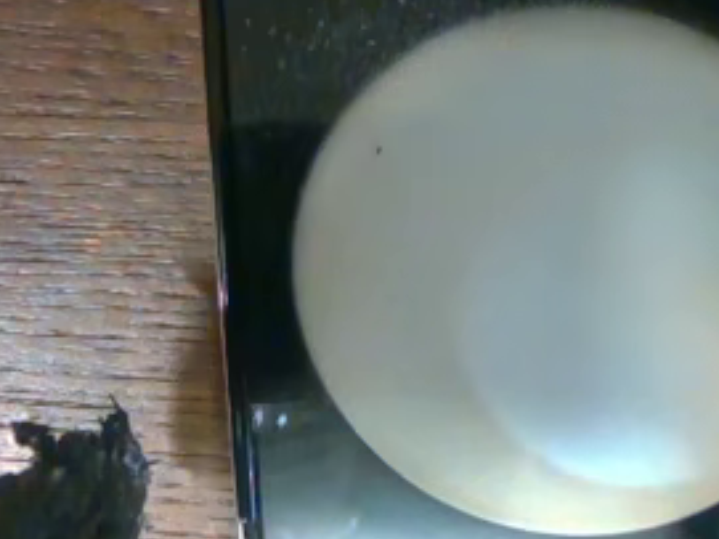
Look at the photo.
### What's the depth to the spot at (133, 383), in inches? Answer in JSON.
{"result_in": 4.4}

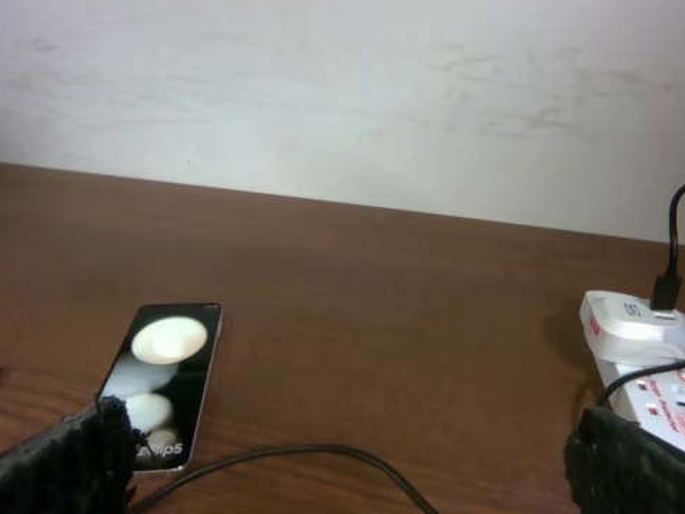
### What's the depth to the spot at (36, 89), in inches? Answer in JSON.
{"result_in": 26.2}

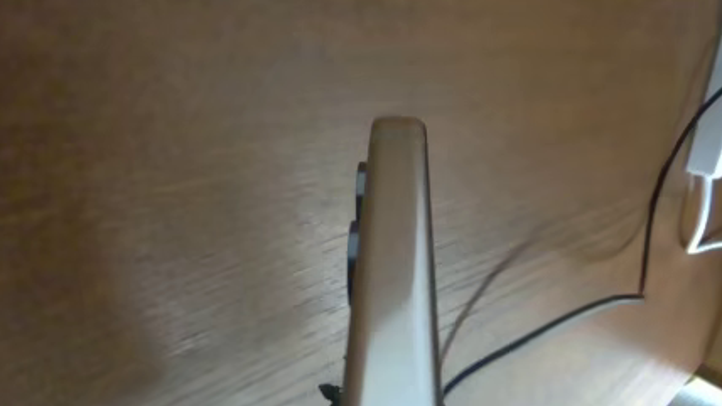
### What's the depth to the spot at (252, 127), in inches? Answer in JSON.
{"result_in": 6.8}

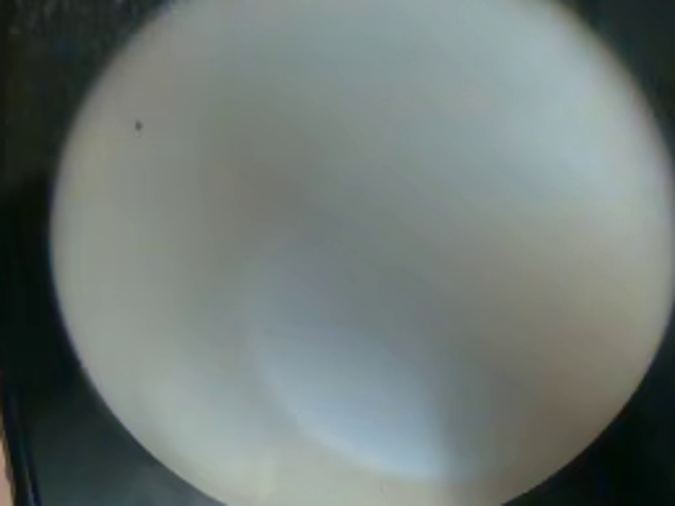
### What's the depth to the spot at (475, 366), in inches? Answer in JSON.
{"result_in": 3.1}

